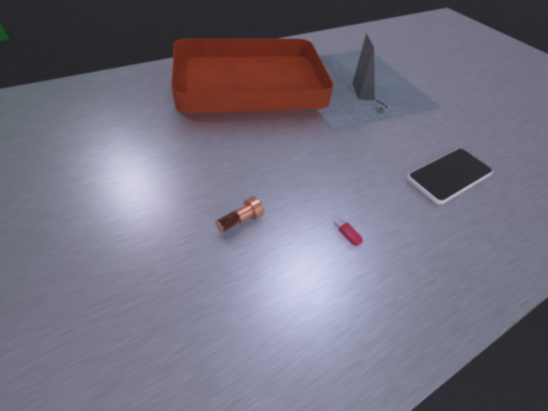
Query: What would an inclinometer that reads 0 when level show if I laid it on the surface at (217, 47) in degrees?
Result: 90°.
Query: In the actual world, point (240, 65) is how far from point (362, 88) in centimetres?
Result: 27.8cm.
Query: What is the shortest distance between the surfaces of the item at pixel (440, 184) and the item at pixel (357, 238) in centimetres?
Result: 15.0cm.
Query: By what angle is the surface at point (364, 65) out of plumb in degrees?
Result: 1°.
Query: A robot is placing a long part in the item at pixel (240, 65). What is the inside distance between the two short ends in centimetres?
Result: 30.3cm.
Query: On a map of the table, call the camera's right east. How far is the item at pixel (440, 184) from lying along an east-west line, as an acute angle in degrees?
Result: 33°.
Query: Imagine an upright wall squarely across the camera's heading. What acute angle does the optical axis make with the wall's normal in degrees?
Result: 50°.
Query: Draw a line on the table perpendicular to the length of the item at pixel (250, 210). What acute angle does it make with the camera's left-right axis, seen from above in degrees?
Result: 47°.
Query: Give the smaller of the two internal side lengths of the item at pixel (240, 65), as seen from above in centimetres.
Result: 21.7cm.
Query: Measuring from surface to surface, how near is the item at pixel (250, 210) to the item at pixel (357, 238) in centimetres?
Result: 10.0cm.
